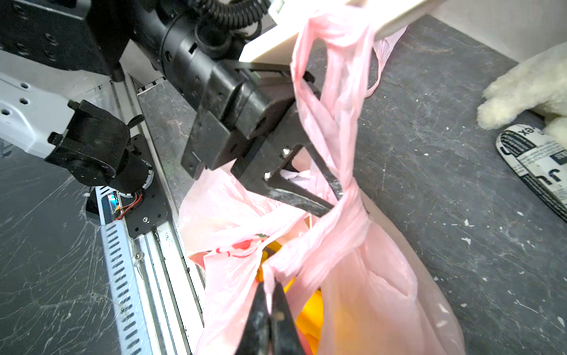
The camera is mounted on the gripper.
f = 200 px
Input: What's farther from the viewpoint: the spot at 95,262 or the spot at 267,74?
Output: The spot at 95,262.
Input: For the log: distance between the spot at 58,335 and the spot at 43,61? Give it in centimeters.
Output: 36.0 centimeters.
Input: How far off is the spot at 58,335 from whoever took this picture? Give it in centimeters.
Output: 28.0 centimeters.
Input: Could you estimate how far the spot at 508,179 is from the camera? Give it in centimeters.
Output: 30.6 centimeters.
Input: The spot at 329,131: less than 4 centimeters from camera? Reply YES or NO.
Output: NO.
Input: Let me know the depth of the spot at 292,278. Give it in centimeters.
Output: 9.9 centimeters.
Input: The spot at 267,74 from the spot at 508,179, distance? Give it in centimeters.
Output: 42.5 centimeters.
